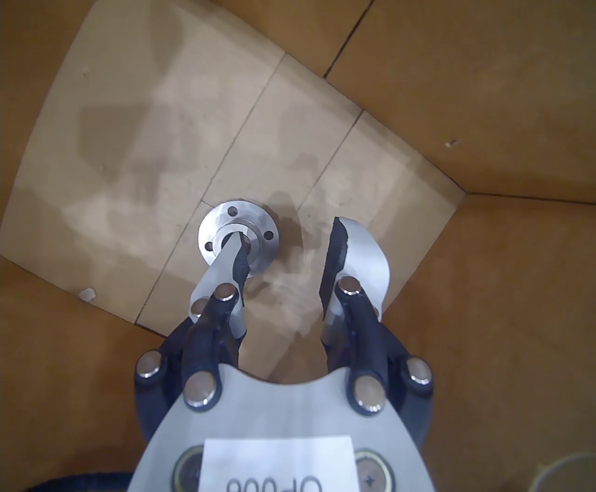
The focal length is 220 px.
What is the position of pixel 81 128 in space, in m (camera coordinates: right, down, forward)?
(-0.129, -0.067, 0.130)

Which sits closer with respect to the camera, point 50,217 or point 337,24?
point 337,24

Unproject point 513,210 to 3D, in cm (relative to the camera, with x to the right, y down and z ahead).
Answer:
(14.1, -1.7, 13.1)

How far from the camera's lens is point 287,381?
0.195 metres

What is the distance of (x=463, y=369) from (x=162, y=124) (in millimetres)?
227

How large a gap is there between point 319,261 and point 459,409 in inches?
4.58

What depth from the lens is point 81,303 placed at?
0.499ft

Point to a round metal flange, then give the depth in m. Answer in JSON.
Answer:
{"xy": [218, 224], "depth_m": 0.152}

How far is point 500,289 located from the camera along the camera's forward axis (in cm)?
11.8

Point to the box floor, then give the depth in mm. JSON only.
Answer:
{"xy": [140, 139], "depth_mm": 136}

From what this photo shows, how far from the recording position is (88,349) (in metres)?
0.129

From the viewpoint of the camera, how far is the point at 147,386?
0.201ft

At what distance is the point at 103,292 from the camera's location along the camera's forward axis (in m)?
0.156

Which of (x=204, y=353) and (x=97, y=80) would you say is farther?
(x=97, y=80)

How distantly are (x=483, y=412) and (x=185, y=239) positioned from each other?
19.5 cm

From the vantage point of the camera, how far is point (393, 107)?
0.127 metres

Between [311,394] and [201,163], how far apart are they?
139 millimetres

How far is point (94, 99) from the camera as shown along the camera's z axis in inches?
5.00

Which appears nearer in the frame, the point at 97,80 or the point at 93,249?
the point at 97,80
